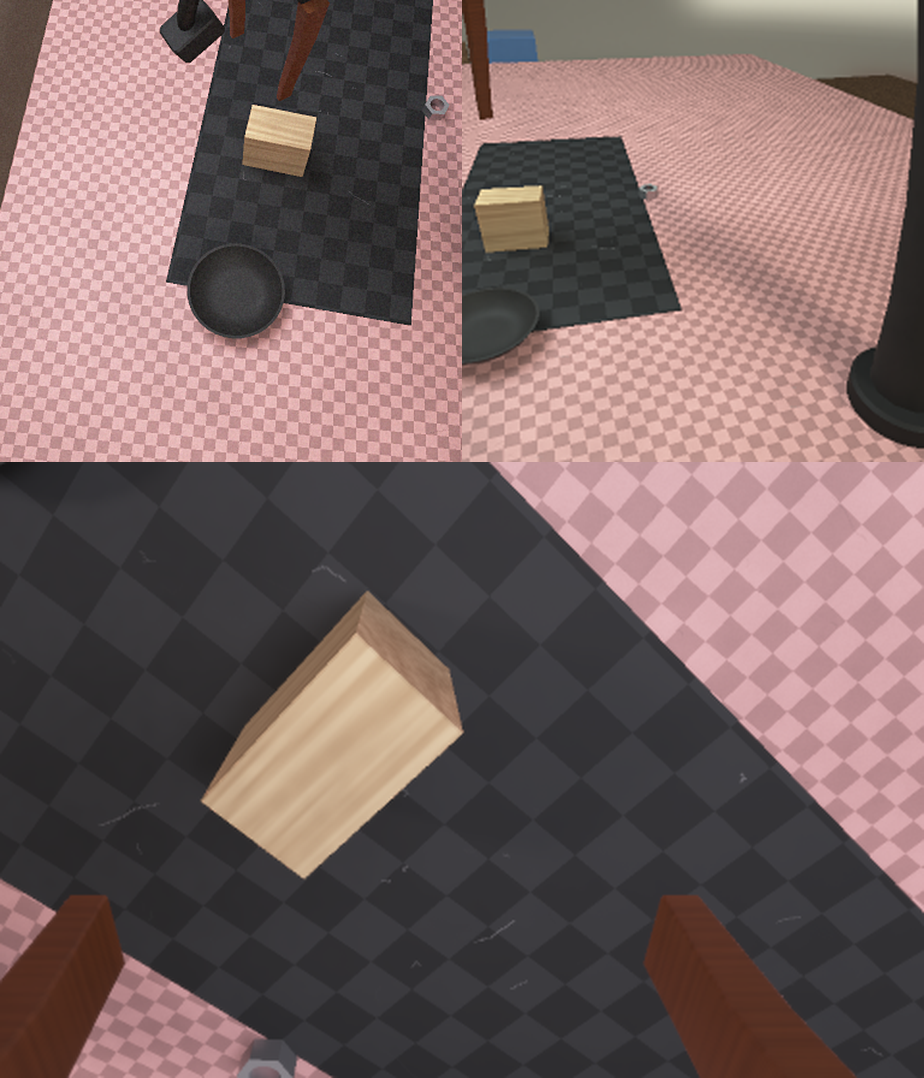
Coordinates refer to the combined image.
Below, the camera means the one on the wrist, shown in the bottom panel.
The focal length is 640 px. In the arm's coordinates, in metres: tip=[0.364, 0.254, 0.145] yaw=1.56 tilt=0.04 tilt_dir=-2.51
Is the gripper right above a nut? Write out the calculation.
Nut: pixel (266, 1077)
Spot straight below the gripper: (392, 698)
Offset right in the picture ≈ -0.066 m
Offset up in the picture ≈ -0.232 m
Picture right, in the arm's axes = (cos(yaw), sin(yaw)) = (cos(1.56), sin(1.56)) = (0.011, 1.000)
Picture up, in the arm's axes = (-sin(yaw), cos(yaw)) = (-1.000, 0.011)
Move = offset right × picture right + offset up × picture up = -0.066 × (0.011, 1.000) + (-0.232) × (-1.000, 0.011) = (0.231, -0.069) m
New position = tip + move = (0.364, 0.254) + (0.231, -0.069) = (0.595, 0.185) m
Distance to move = √(0.231² + (-0.069)²) = 0.241 m
Lined up (within 0.02 m)? 0.241 ≥ 0.02, so no
